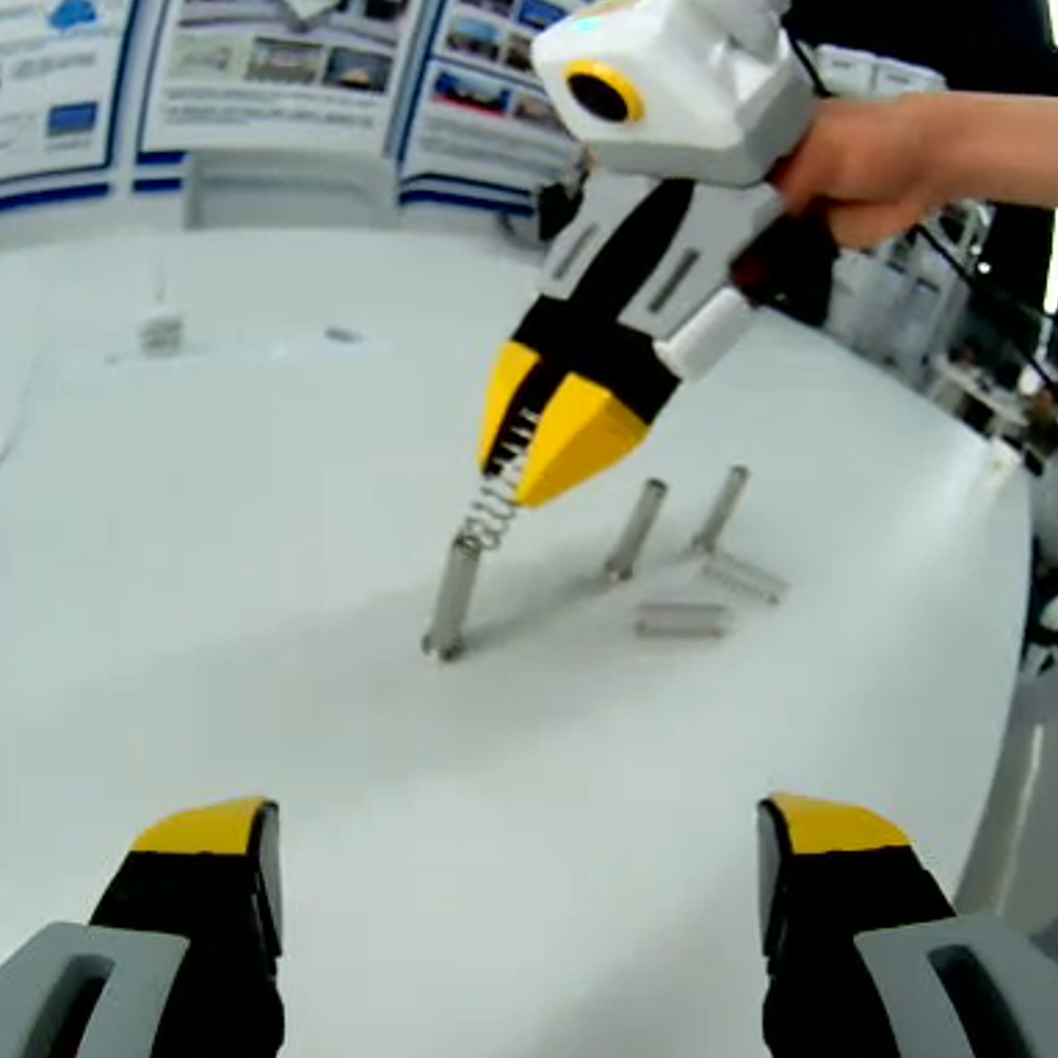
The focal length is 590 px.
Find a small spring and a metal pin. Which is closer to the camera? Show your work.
Small spring: pixel (504, 479), depth ≈ 20.9 cm
Metal pin: pixel (625, 553), depth ≈ 30.0 cm
Compare the depths: 20.9 < 30.0
Answer: small spring
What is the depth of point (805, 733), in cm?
24.6
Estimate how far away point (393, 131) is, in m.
1.826
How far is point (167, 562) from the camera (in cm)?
23.4
